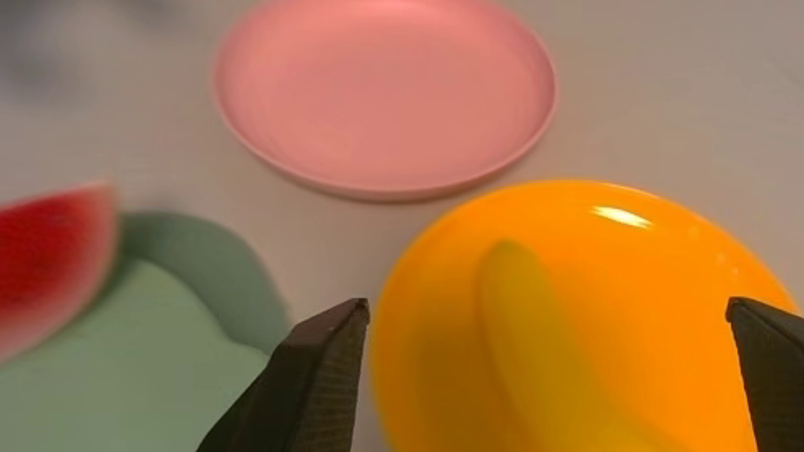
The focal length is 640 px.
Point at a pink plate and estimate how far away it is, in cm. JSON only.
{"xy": [376, 85], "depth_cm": 36.8}
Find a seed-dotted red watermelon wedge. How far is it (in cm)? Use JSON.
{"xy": [47, 243], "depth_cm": 28.3}
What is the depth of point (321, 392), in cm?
9.8
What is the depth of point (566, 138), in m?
0.36
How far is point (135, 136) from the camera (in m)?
0.33
